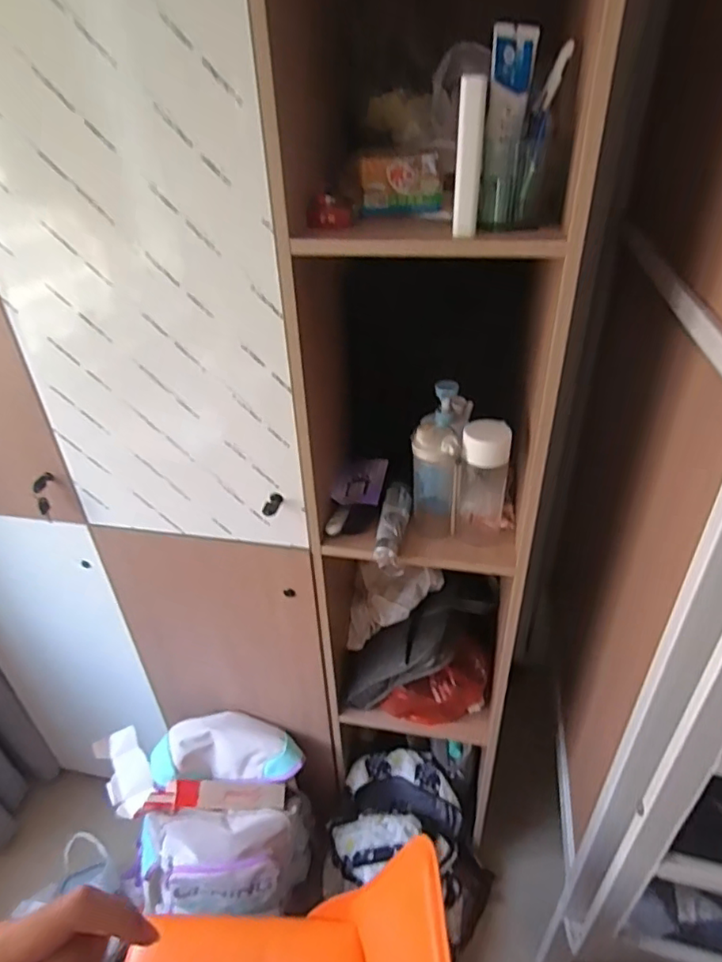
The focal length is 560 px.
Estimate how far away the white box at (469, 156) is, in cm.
61.0
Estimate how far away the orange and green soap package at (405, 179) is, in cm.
76.0
